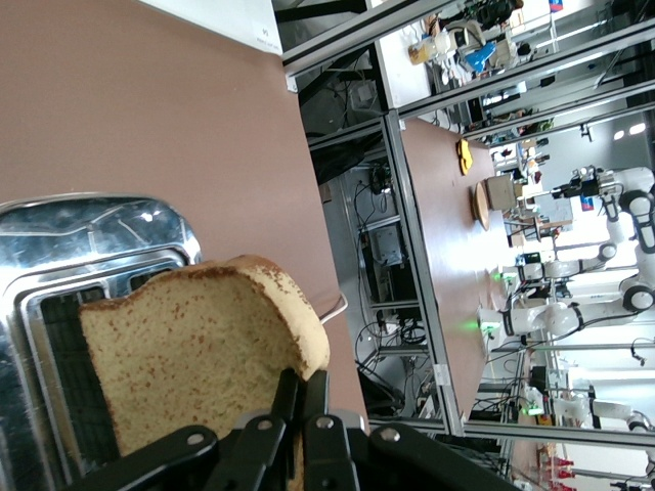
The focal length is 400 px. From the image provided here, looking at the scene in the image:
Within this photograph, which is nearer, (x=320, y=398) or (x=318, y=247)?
(x=320, y=398)

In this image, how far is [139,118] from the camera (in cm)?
47.9

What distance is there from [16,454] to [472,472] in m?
0.212

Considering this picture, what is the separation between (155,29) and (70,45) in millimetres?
134

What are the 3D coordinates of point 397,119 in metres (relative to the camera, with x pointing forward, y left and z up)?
(1.379, -0.236, 0.446)

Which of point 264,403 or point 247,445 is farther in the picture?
point 264,403

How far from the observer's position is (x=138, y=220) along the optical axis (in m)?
0.261

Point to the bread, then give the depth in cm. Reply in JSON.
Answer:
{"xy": [195, 358], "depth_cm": 17.4}

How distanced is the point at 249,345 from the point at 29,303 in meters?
0.128

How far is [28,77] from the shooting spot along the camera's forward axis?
380 millimetres

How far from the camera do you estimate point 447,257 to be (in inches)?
62.83

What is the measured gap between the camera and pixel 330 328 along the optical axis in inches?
30.22

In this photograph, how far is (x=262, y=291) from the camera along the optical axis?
0.503ft

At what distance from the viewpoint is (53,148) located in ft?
1.275

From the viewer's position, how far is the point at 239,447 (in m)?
0.105

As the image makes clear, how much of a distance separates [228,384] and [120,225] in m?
0.141

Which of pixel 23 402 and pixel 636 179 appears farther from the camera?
pixel 636 179

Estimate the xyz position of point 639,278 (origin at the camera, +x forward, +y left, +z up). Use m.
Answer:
(1.592, -1.255, -0.129)
